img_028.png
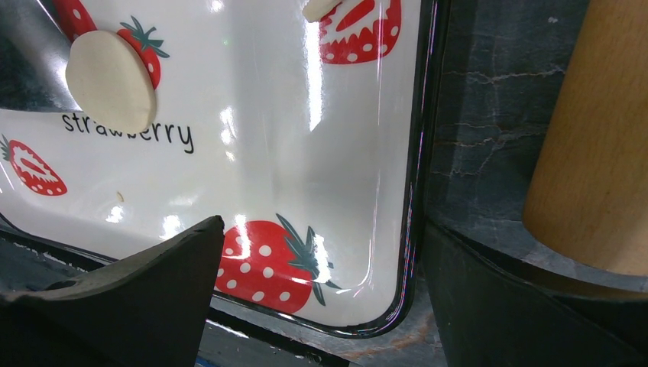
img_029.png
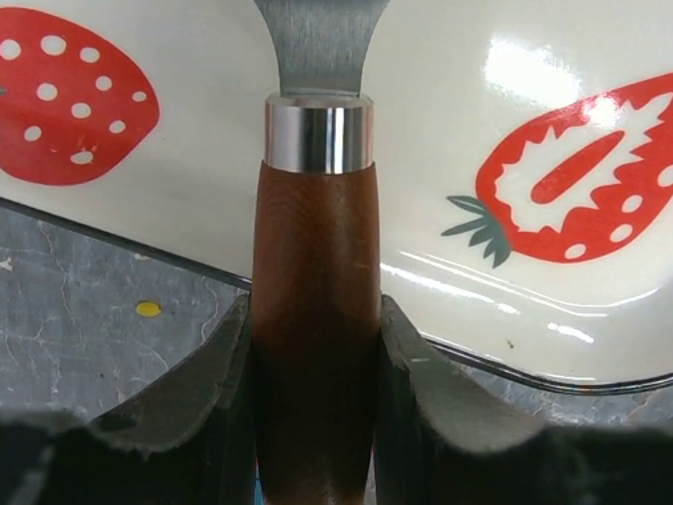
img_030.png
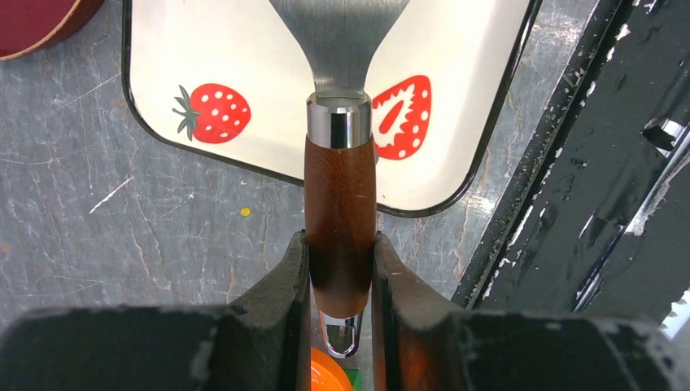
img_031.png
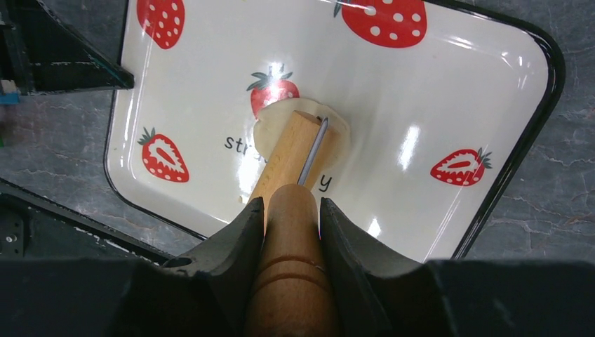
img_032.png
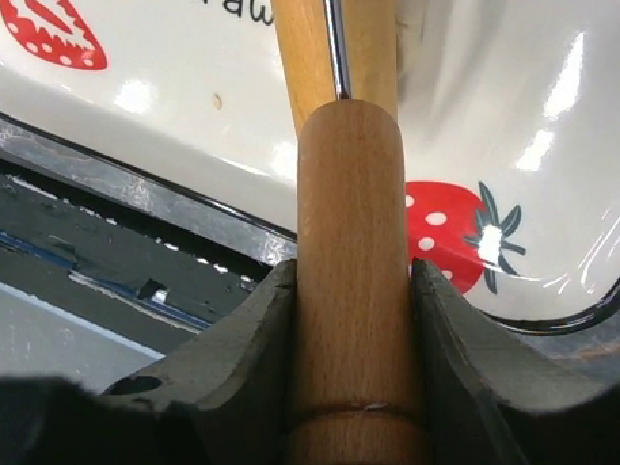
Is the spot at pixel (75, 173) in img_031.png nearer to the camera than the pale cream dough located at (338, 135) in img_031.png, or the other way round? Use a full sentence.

Between the pale cream dough located at (338, 135) in img_031.png and the spot at pixel (75, 173) in img_031.png, the one closer to the camera is the pale cream dough located at (338, 135) in img_031.png.

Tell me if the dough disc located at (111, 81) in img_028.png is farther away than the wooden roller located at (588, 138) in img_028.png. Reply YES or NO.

YES

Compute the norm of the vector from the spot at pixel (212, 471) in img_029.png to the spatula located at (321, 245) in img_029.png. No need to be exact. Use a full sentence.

Between the spot at pixel (212, 471) in img_029.png and the spatula located at (321, 245) in img_029.png, the distance is 2in.

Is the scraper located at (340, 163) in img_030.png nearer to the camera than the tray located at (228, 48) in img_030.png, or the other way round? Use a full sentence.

For the tray located at (228, 48) in img_030.png versus the scraper located at (340, 163) in img_030.png, closer to the camera is the scraper.

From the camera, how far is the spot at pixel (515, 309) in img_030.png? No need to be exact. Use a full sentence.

The spot at pixel (515, 309) in img_030.png has a depth from the camera of 10in.

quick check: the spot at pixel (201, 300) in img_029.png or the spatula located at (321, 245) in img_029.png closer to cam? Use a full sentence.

When the spot at pixel (201, 300) in img_029.png and the spatula located at (321, 245) in img_029.png are compared by distance to the camera, the closer is the spatula located at (321, 245) in img_029.png.

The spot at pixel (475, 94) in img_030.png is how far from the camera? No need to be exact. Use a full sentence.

The depth at the spot at pixel (475, 94) in img_030.png is 9in.

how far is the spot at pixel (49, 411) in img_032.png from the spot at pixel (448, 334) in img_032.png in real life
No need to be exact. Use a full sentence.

The spot at pixel (448, 334) in img_032.png and the spot at pixel (49, 411) in img_032.png are 3in apart.

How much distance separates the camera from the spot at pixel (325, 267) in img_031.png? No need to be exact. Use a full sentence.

The depth at the spot at pixel (325, 267) in img_031.png is 4in.

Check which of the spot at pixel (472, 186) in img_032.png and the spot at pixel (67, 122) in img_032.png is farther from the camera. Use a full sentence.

When the spot at pixel (472, 186) in img_032.png and the spot at pixel (67, 122) in img_032.png are compared by camera distance, the farther is the spot at pixel (67, 122) in img_032.png.

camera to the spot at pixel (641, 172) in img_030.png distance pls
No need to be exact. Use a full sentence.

Looking through the camera, the spot at pixel (641, 172) in img_030.png is about 9in away.

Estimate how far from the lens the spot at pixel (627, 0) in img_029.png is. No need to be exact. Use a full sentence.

Measured from the camera, the spot at pixel (627, 0) in img_029.png is 5in away.

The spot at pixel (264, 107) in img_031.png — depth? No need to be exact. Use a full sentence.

By my estimate, the spot at pixel (264, 107) in img_031.png is 11in from the camera.

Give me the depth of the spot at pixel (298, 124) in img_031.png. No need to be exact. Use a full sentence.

From where the picture was taken, the spot at pixel (298, 124) in img_031.png is about 9in away.

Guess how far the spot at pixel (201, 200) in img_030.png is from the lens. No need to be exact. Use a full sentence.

The spot at pixel (201, 200) in img_030.png appears at a camera distance of 12in.

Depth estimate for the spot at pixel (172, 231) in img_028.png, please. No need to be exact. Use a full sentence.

The camera is separated from the spot at pixel (172, 231) in img_028.png by 9in.

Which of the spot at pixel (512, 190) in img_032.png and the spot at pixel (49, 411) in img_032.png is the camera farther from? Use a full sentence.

As for the spot at pixel (512, 190) in img_032.png and the spot at pixel (49, 411) in img_032.png, the farther away is the spot at pixel (512, 190) in img_032.png.

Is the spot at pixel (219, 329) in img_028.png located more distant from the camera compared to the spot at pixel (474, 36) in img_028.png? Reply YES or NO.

YES

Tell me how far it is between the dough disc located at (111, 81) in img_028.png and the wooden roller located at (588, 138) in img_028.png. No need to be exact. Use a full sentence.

The actual distance between the dough disc located at (111, 81) in img_028.png and the wooden roller located at (588, 138) in img_028.png is close to 8in.

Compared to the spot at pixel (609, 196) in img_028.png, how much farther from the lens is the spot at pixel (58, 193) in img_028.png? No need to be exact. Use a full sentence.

How much farther the spot at pixel (58, 193) in img_028.png is than the spot at pixel (609, 196) in img_028.png from the camera: 7in.

